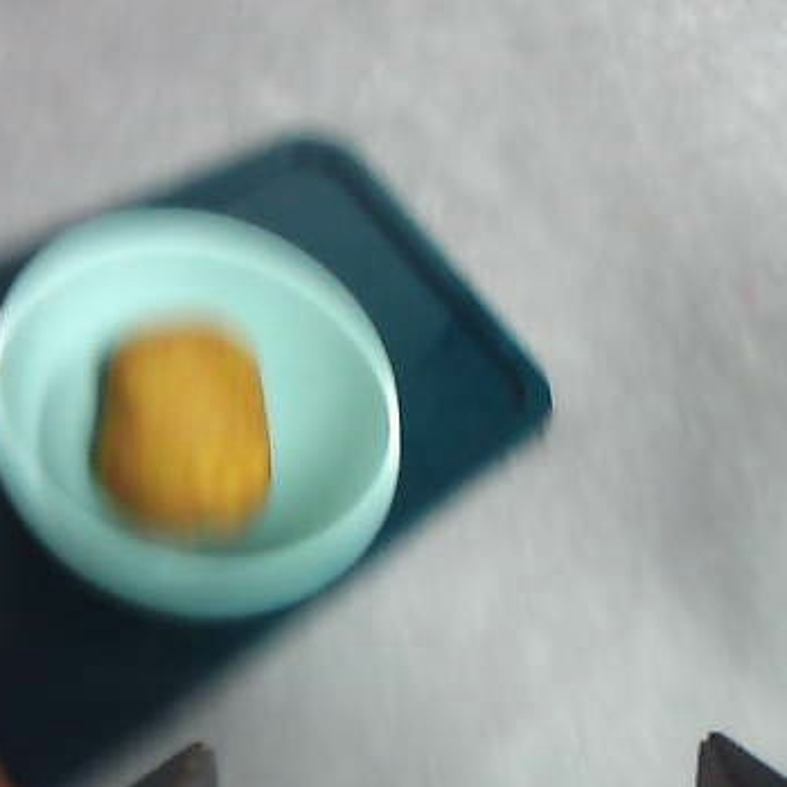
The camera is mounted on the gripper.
**Question:** Is the yellowish-brown fruit seen at (181, 458) or the bowl seen at (136, 267) the larger object in real life?
**Answer:** The bowl

**Question:** In the frame, which way do you look from the bowl seen at (136, 267) to find the yellowish-brown fruit seen at (181, 458): down or up?
**Answer:** Down

